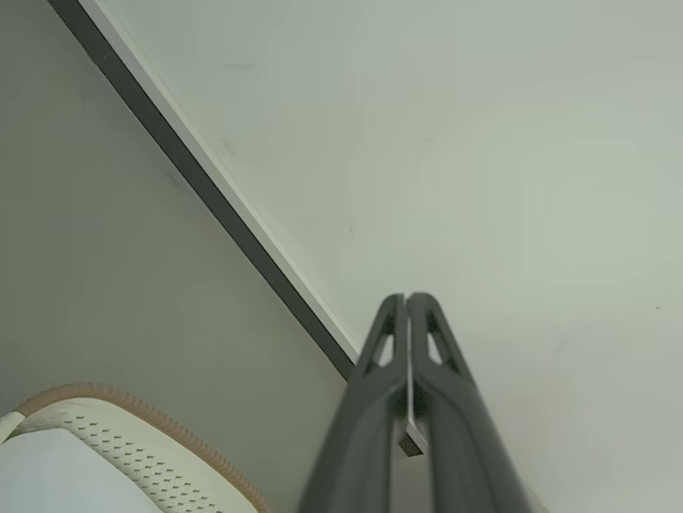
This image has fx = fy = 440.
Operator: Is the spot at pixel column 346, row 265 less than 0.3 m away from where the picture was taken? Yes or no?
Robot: No.
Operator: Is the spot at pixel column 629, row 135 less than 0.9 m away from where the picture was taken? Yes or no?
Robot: Yes.
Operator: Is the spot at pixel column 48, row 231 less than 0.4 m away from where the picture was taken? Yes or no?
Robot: No.
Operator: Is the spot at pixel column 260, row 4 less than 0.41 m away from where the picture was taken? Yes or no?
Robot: No.
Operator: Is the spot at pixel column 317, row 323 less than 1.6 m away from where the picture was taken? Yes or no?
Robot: Yes.
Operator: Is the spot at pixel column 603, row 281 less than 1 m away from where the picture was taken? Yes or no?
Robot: Yes.
